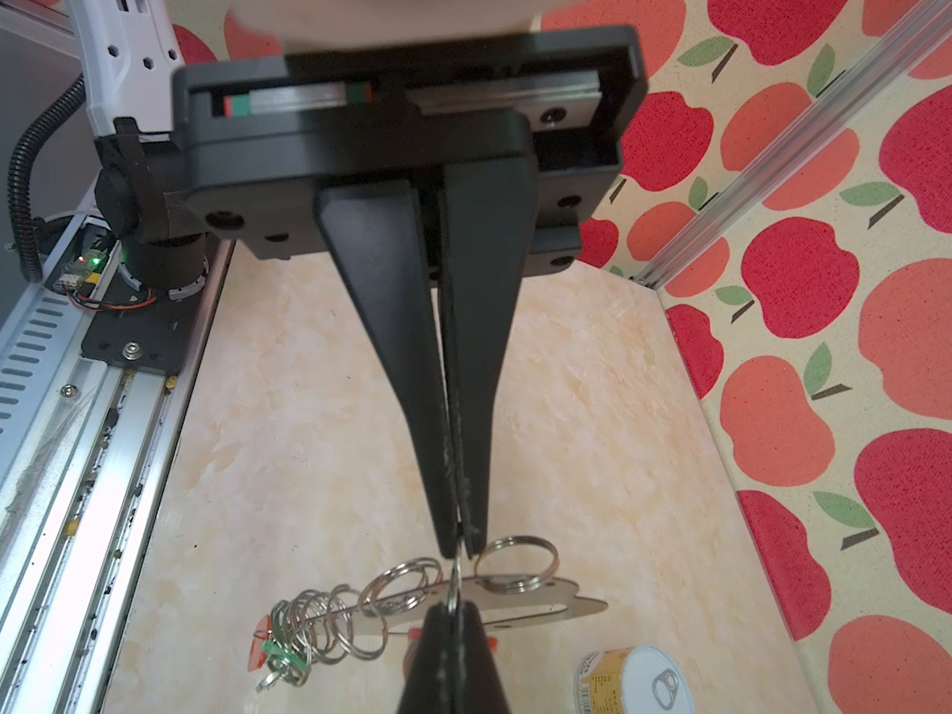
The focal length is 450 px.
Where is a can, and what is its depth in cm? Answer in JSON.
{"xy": [636, 711], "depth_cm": 35.0}
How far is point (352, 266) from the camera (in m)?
0.09
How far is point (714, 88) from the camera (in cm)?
63.1
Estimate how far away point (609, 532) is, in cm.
50.8
